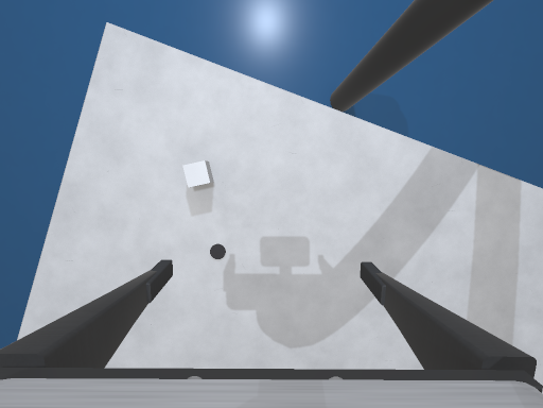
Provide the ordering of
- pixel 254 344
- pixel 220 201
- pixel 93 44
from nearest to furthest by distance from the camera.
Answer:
pixel 220 201
pixel 254 344
pixel 93 44

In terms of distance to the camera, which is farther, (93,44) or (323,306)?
(93,44)

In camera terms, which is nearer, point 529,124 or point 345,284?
point 345,284

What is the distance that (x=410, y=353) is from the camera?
439 millimetres

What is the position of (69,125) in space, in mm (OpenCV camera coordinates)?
(-781, -301, 1056)

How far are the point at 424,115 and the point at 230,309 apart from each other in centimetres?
110.2

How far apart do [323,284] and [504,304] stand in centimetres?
29.4

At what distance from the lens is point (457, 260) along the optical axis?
426mm

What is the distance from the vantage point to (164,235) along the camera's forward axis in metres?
0.403

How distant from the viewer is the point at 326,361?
434 mm

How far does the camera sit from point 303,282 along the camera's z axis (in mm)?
419

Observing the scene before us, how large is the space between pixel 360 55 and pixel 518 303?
3.204ft

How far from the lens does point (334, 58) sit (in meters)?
1.070

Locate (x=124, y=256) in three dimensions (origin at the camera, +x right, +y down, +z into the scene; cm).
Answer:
(-21.7, 7.8, 40.3)

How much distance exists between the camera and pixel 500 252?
1.402ft

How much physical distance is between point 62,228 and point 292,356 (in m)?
0.395

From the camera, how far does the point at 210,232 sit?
405 millimetres
